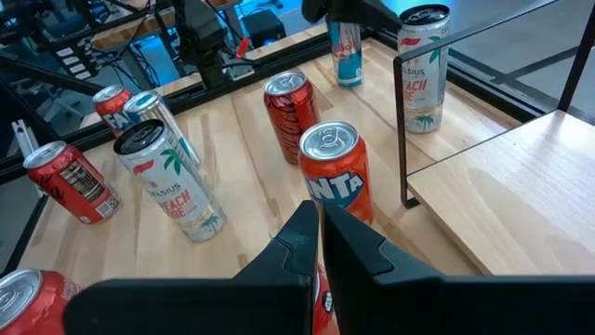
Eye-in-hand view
the spot at <236, 244>/the spot at <499, 223> farther from lens: The spot at <236, 244>
closer: the spot at <356, 189> or the spot at <369, 234>: The spot at <369, 234>
distant one of the spot at <363, 287>, the spot at <426, 139>: The spot at <426, 139>
estimated depth of the spot at <459, 20>: 2381 millimetres
the spot at <369, 234> distance from the spot at <459, 20>: 2882 millimetres
Distance (the spot at <426, 139>, the spot at <499, 223>): 180 millimetres
